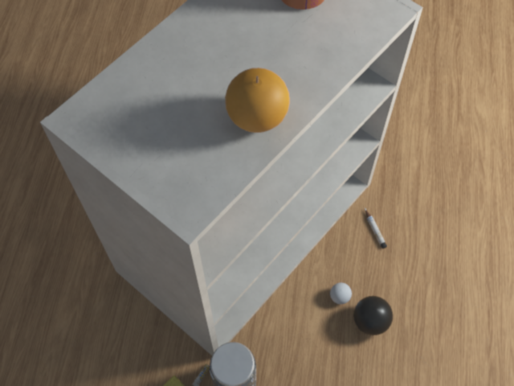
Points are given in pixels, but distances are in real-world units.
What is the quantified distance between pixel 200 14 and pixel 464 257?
28.38 inches

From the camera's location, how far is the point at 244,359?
1.101 m

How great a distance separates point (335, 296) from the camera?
1.257 m

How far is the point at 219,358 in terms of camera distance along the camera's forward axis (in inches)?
43.39

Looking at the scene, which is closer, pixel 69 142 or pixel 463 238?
pixel 69 142

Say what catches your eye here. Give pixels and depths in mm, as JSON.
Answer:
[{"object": "jar", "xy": [233, 366], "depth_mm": 1096}, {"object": "ball", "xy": [373, 315], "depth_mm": 1202}]

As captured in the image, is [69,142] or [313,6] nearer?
[69,142]

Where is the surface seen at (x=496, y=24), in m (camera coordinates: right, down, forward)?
(0.565, -0.396, 1.603)

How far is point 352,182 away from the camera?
54.79 inches

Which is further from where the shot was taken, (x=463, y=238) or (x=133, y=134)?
(x=463, y=238)

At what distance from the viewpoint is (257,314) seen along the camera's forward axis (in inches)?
50.22

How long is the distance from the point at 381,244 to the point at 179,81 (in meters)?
0.610

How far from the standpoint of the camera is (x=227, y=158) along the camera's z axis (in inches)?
32.94

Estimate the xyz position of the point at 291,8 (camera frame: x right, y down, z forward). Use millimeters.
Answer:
(49, -257, 950)

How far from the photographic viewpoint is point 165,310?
1.239 m

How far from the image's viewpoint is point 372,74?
3.622 feet

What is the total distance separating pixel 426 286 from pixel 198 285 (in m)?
0.569

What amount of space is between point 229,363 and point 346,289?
282 millimetres
